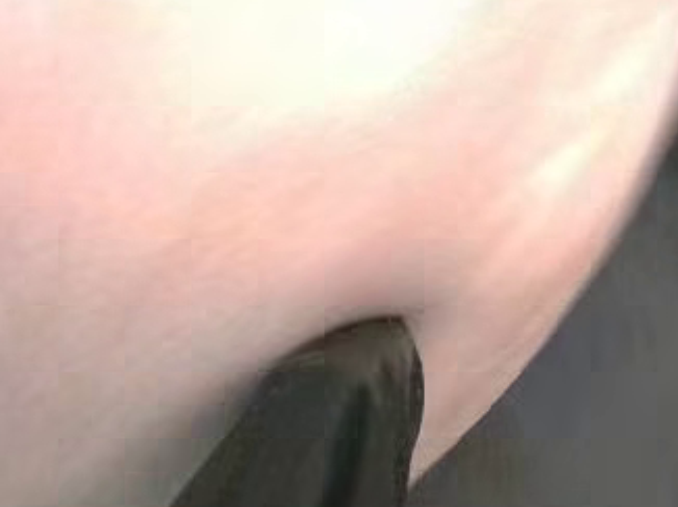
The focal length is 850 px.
Give the depth of point <263, 485> relative to the camera. Answer in metres. Roughly is fine. Number only.
=> 0.06
Quick one: depth of point <125, 19> (metres)? Roughly is fine. Number only.
=> 0.07
Depth to point <416, 244>, please. Answer in metres. Roughly is fine. Number only.
=> 0.09
Can you tell how far point <416, 429> is from the camera (metres)? Roughly is fine. Number only.
=> 0.09
What distance separates point <127, 414> from the camera (metres)? Roughly is fine. Number only.
=> 0.08
What's the distance to point <127, 478> from the camera position (metres)? Roughly is fine. Number only.
=> 0.08
